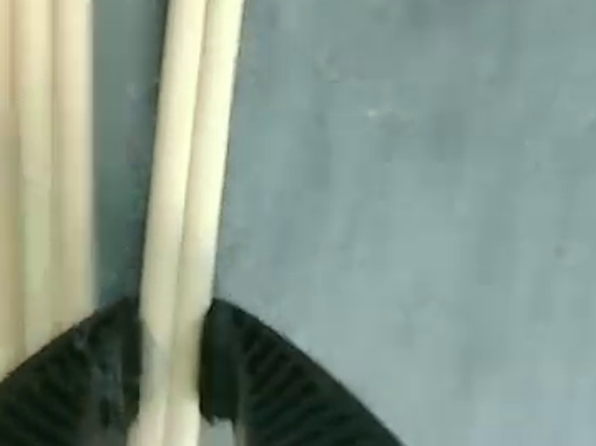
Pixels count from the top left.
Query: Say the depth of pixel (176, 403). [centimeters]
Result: It's 12.9 centimeters away.
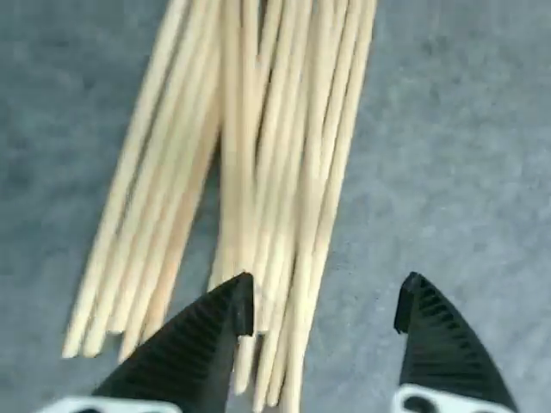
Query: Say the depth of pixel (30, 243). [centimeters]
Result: It's 14.0 centimeters away.
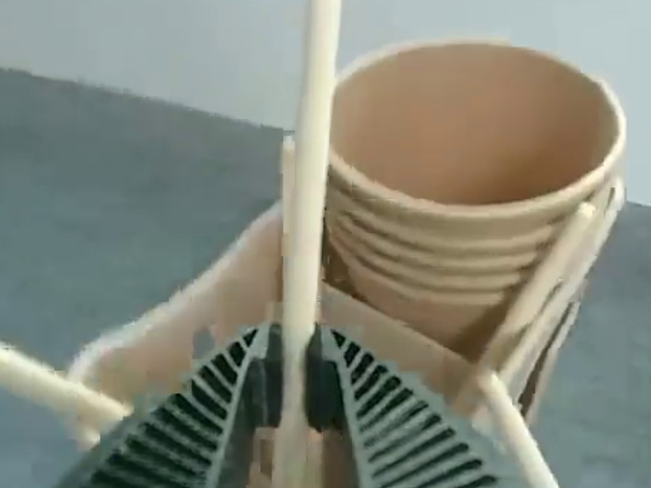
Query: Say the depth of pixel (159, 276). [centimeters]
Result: It's 38.3 centimeters away.
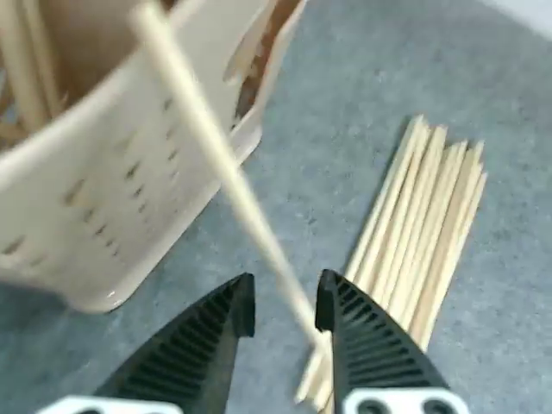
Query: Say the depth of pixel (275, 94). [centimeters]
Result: It's 25.5 centimeters away.
